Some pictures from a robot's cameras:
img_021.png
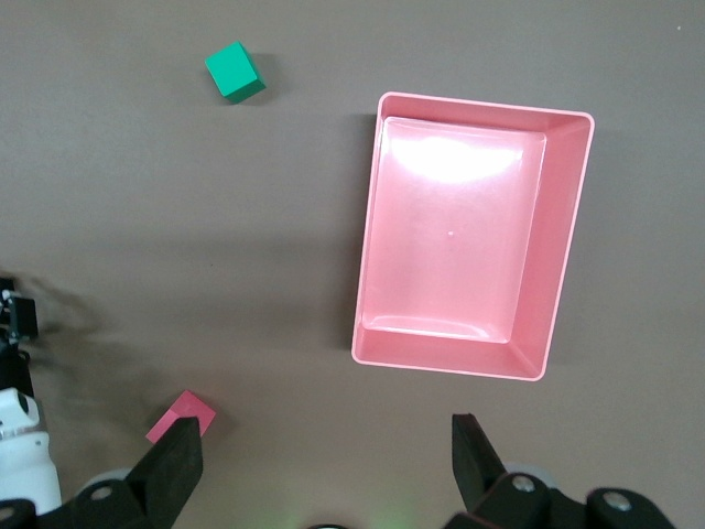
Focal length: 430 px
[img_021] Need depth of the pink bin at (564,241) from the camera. Roughly 50.6 cm
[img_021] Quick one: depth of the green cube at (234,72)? Roughly 51.9 cm
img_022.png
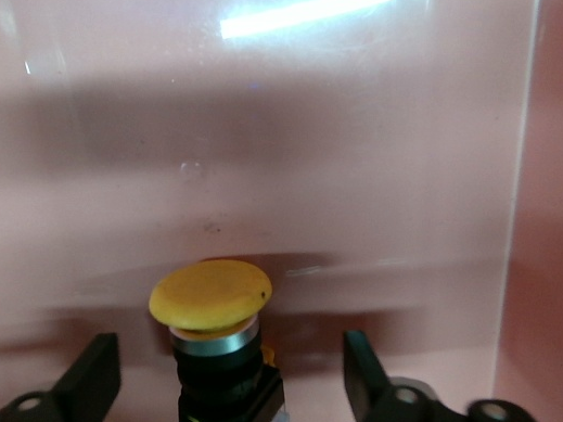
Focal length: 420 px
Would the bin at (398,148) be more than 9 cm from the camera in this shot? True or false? True
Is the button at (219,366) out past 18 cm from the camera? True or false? False
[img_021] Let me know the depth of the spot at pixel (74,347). Roughly 64.9 cm
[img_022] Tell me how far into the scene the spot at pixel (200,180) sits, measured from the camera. Roughly 14.7 cm
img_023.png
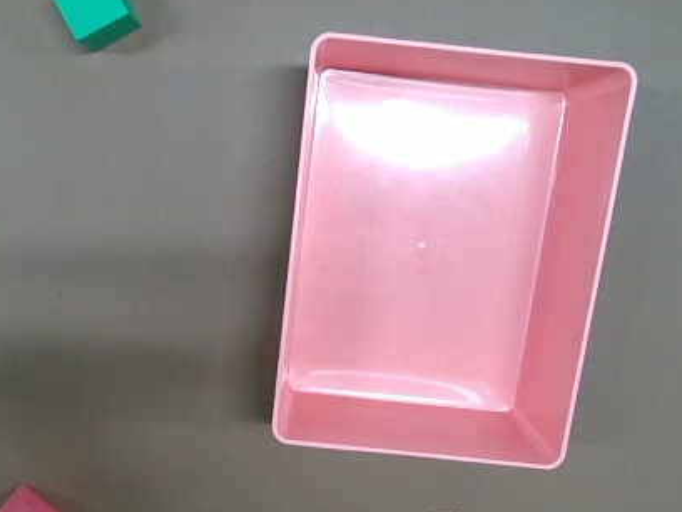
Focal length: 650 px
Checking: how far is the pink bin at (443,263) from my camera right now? Roughly 61.3 cm
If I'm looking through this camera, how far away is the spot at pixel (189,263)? Roughly 59.9 cm
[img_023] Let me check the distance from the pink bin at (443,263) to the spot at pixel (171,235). Roughly 25.5 cm
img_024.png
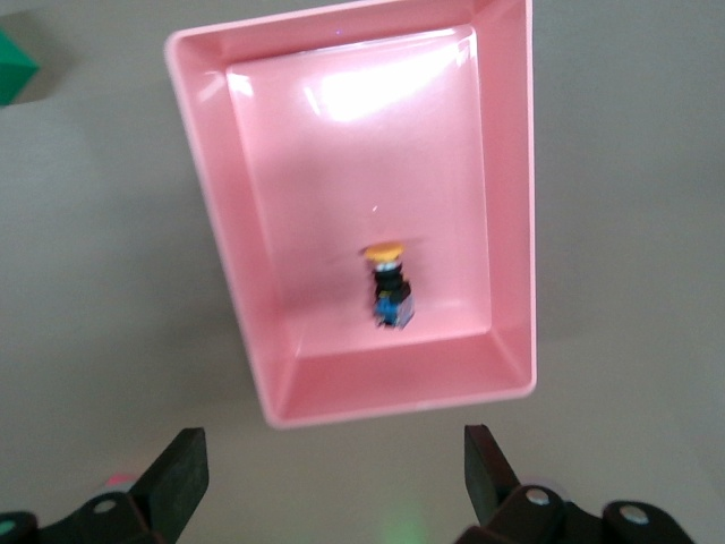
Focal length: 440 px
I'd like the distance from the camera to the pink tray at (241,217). Roughly 38.2 cm
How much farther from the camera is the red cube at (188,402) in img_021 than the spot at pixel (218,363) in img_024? 14.7 cm
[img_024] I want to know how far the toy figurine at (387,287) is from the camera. Roughly 42.5 cm
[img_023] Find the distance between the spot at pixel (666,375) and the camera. Roughly 64.4 cm
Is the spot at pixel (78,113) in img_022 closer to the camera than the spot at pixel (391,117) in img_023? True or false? True
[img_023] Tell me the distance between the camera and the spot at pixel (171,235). Roughly 59.4 cm
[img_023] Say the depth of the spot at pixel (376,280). Roughly 61.1 cm
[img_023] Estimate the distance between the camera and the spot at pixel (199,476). Roughly 62.9 cm
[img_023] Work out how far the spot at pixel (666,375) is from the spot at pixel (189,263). Roughly 46.8 cm
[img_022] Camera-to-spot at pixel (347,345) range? Roughly 14.8 cm
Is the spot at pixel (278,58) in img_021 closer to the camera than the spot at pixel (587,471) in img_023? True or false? True
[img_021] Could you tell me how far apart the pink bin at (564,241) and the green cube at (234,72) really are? Roughly 45.0 cm
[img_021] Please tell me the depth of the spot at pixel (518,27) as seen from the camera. Roughly 54.2 cm
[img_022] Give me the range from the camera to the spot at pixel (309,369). Roughly 17.5 cm
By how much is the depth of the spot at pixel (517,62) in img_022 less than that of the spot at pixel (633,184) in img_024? 28.9 cm
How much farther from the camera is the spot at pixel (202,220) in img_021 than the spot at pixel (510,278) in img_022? 45.0 cm
